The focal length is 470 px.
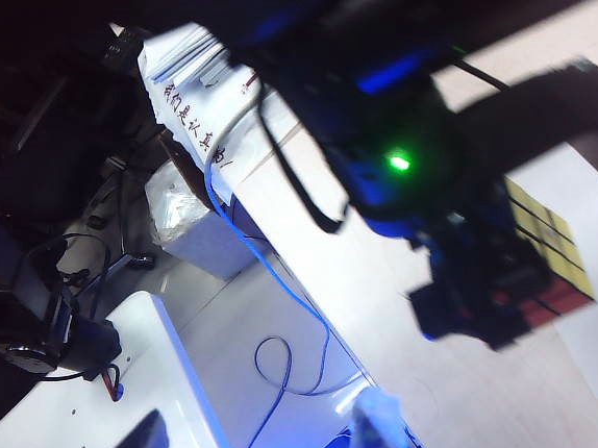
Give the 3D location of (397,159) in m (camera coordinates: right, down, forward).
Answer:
(0.039, -0.026, 0.189)

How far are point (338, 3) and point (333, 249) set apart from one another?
347 mm

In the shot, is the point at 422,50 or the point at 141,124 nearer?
the point at 422,50

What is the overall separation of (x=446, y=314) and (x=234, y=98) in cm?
49.5

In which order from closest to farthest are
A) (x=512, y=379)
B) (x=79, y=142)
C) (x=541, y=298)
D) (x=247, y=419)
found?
(x=541, y=298) < (x=512, y=379) < (x=247, y=419) < (x=79, y=142)

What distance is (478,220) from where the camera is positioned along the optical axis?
0.679 ft

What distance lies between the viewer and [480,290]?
18.4cm

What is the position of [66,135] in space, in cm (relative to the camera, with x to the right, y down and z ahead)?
(-69.0, -26.1, 142.1)

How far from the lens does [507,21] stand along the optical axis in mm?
145

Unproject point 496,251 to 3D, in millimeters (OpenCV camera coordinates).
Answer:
(81, 11, 194)

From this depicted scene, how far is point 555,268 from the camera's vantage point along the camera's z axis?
229 mm

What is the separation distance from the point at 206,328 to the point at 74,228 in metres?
0.98

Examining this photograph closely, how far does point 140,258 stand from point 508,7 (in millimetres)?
1706

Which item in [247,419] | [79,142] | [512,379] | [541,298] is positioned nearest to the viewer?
[541,298]

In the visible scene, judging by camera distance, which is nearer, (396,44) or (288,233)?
(396,44)

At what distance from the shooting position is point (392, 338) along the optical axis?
0.41 meters

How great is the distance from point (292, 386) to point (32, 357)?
895 mm

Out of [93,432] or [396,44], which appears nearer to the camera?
[396,44]

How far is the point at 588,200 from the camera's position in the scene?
37.5cm

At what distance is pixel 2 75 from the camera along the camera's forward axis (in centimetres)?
16.8

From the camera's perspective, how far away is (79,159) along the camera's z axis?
144.9cm

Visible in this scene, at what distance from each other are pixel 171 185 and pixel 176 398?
993 millimetres

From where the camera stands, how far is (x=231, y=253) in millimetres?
1444
